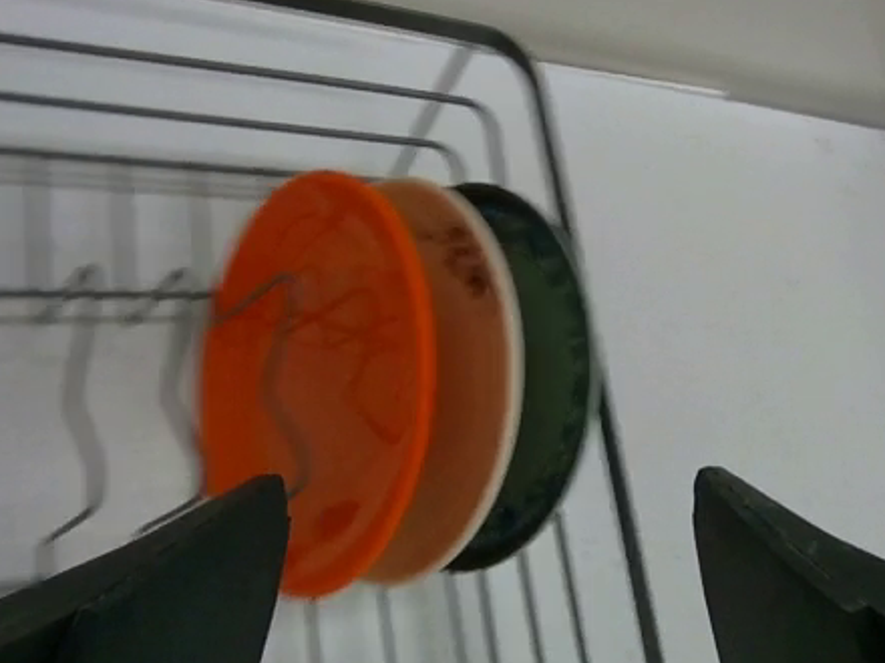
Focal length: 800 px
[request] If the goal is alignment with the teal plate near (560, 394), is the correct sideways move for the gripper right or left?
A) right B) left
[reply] A)
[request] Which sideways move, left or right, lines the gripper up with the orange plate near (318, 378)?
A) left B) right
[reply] A)
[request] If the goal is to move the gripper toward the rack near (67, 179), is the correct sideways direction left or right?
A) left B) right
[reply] A)
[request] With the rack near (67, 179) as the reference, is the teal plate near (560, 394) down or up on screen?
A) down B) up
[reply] A)
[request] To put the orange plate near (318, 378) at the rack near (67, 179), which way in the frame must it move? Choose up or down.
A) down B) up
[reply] B)
